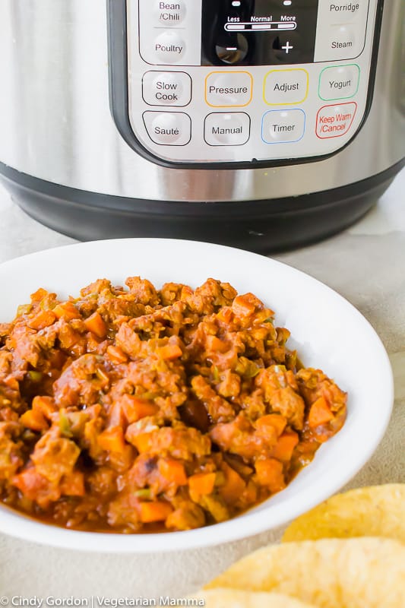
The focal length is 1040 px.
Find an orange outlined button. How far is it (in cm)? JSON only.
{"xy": [229, 89], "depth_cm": 47.4}
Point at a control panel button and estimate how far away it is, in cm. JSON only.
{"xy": [168, 128], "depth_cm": 48.2}
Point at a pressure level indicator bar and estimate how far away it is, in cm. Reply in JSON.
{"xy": [260, 26], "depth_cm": 46.1}
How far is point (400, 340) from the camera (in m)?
0.503
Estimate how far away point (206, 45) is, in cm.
46.3
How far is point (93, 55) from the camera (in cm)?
47.2
